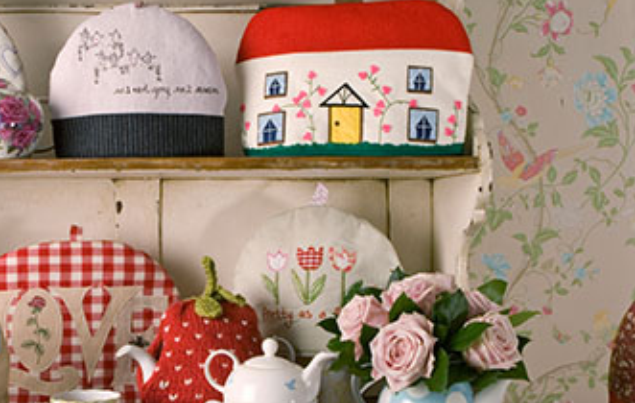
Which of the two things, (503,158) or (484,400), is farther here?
(503,158)

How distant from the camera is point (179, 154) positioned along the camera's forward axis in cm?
166

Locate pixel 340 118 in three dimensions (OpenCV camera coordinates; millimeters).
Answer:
(35, -133, 1667)

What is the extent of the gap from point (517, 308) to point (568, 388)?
0.21 m

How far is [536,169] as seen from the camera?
2.01 metres

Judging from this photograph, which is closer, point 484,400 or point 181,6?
point 484,400

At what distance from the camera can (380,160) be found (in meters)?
1.64

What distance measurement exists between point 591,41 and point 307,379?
2.94ft

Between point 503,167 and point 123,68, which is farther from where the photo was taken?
point 503,167

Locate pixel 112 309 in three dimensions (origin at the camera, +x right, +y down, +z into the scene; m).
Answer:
(-0.36, 0.19, 1.81)

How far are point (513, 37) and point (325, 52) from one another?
48cm

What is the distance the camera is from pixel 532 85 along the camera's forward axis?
78.9 inches

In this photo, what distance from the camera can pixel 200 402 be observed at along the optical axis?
1.62 meters

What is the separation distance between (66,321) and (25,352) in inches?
3.4

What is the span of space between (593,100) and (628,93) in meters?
0.07

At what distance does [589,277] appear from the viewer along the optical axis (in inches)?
79.5

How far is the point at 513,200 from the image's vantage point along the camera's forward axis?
6.58 ft

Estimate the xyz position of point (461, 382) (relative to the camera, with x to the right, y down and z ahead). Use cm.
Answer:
(21, 27, 156)

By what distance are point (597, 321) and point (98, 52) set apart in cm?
106

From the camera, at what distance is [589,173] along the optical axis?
2015mm

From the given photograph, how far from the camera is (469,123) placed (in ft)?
5.69
